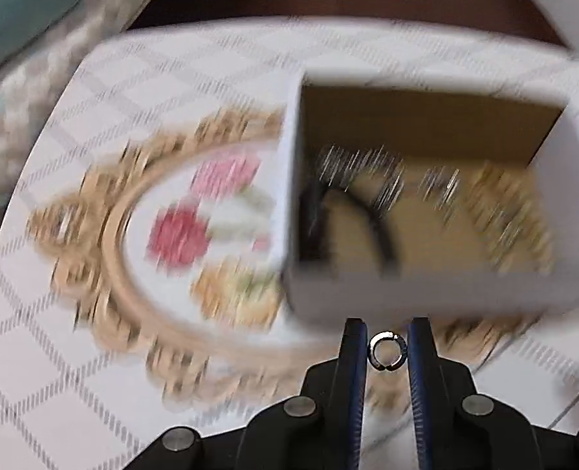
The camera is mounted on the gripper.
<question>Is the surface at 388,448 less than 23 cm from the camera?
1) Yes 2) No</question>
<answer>1) Yes</answer>
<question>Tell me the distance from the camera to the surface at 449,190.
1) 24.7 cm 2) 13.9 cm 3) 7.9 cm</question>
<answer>1) 24.7 cm</answer>
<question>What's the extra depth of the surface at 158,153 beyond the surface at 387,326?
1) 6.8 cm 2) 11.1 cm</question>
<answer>1) 6.8 cm</answer>
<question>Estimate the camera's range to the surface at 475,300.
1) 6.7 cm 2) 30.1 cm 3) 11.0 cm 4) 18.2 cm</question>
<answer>4) 18.2 cm</answer>
